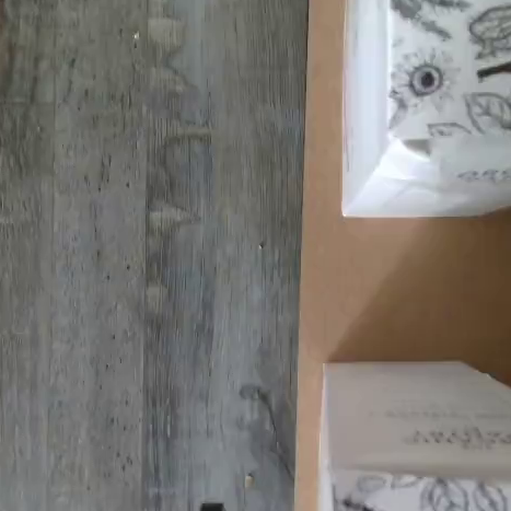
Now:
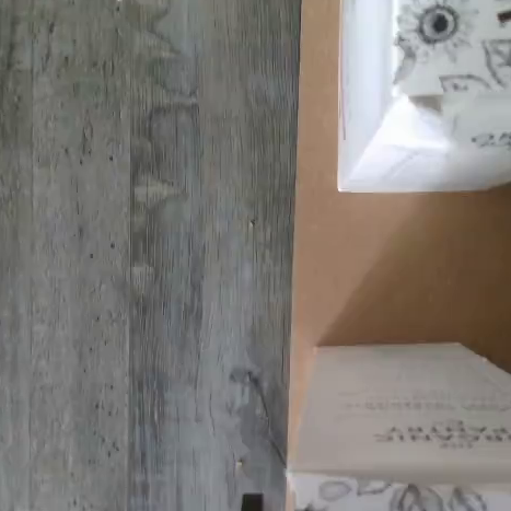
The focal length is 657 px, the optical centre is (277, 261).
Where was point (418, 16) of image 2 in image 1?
[409, 73]
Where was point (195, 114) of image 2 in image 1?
[207, 143]
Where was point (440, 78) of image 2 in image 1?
[428, 125]
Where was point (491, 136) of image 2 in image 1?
[475, 173]
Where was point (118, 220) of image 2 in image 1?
[134, 243]
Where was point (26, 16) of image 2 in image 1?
[49, 52]
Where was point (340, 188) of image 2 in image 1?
[345, 213]
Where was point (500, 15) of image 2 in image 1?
[479, 72]
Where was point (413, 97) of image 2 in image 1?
[405, 141]
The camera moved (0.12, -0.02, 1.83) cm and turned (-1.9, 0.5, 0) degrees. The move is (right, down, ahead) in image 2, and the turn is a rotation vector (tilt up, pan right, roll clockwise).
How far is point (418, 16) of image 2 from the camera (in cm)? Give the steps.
Match in image 1: (409, 73)
Lens distortion: small
With the camera's turn undone = (409, 73) rotated by (1.9, -0.5, 0) degrees = (404, 50)
Shift in y = 50 - 16 = 34 px
Pixels from centre = 50 - 261 = -211 px
Depth = (focal length × move down - pixels from centre × move ahead) / shift = (657 × (-0.02) - (-211) × 1.83) / 34 = (-13.14 - (-386.13)) / 34 = 372.99 / 34 = 11.0 cm
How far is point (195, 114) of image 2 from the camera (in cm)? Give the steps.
Match in image 1: (207, 143)
Lens distortion: small
With the camera's turn undone = (207, 143) rotated by (1.9, -0.5, 0) degrees = (201, 120)
Shift in x = 201 - 195 = 6 px, too small to triangulate
Estimated depth ≈ 37.0 cm
